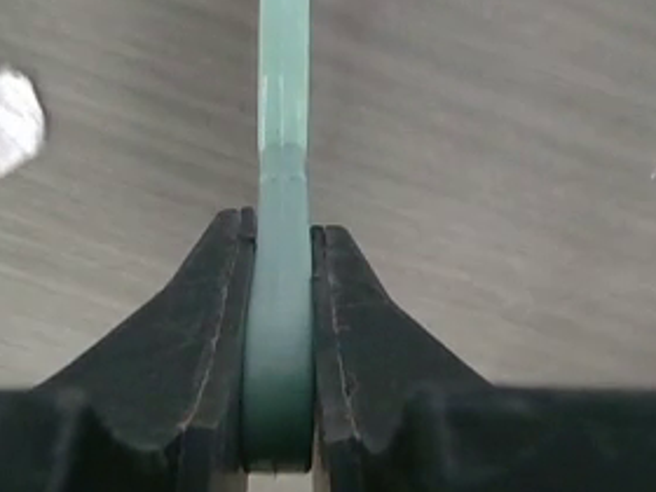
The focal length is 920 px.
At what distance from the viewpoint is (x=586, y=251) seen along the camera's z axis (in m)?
0.342

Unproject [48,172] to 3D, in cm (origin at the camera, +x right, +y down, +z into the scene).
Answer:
(-9.7, -2.6, 31.5)

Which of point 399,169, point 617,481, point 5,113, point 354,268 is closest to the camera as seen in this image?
point 617,481

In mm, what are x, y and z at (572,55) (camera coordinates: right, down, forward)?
(89, -70, 331)

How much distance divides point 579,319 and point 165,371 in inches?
11.07

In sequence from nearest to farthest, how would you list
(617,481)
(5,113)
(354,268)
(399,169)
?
(617,481), (354,268), (5,113), (399,169)

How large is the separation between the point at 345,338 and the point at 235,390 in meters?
0.012

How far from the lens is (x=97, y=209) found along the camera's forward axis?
31.9cm

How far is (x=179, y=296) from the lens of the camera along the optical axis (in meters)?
0.107

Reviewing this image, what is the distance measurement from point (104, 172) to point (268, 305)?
0.221 metres

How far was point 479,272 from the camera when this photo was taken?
1.111ft

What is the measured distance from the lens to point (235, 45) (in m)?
0.316

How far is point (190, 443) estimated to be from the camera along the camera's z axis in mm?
66

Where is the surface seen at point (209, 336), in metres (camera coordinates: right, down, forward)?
(-0.012, 0.009, 0.096)

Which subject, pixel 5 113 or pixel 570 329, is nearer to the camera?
pixel 5 113

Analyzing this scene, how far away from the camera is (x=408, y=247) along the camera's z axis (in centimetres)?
33.4

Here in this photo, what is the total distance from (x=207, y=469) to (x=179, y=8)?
264 millimetres

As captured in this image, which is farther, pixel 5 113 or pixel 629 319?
pixel 629 319

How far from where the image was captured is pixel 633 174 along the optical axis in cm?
34.0

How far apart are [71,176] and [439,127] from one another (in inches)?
5.16

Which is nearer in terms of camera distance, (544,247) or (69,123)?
(69,123)

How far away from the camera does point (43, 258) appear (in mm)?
319
